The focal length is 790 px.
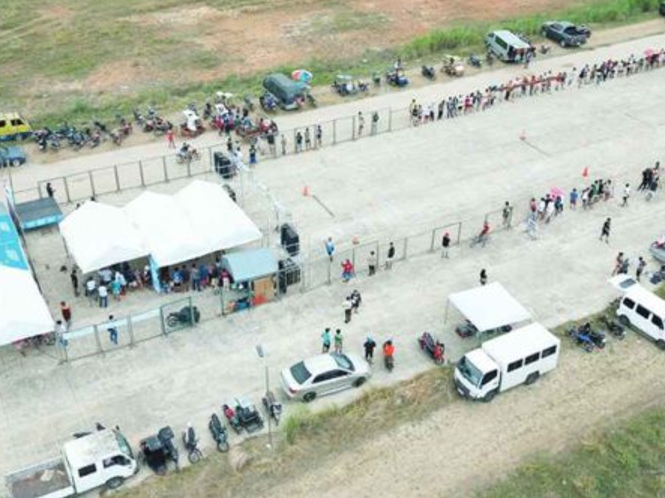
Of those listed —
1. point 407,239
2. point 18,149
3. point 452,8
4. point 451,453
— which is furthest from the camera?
point 452,8

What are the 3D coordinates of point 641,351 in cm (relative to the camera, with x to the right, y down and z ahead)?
(1056, 351, 2705)

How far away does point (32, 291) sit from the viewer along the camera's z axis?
26.6 metres

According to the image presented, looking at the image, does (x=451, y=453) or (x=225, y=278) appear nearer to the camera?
(x=451, y=453)

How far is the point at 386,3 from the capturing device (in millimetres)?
61057

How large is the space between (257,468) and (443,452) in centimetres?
543

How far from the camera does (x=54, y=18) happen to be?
58036mm

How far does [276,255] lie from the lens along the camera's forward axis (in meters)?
31.5

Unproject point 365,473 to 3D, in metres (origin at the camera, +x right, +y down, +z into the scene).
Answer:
(0.94, 6.36, 22.39)

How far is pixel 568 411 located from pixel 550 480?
3120mm

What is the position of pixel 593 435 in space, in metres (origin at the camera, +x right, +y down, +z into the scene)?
(7.85, 5.62, 23.74)

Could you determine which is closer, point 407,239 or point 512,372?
point 512,372

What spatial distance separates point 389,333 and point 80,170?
18553 millimetres

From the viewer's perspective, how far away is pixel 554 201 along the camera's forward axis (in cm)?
3385

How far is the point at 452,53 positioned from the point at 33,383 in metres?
36.1

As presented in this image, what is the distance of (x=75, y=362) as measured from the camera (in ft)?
85.4

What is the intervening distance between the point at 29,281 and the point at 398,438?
13584 millimetres

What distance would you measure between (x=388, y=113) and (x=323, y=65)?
8.65 m

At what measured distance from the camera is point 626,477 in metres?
22.3

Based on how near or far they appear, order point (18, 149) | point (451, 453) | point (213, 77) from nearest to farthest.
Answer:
1. point (451, 453)
2. point (18, 149)
3. point (213, 77)

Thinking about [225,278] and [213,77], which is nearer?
[225,278]

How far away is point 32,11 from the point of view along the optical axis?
5953 centimetres

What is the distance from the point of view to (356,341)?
27236mm
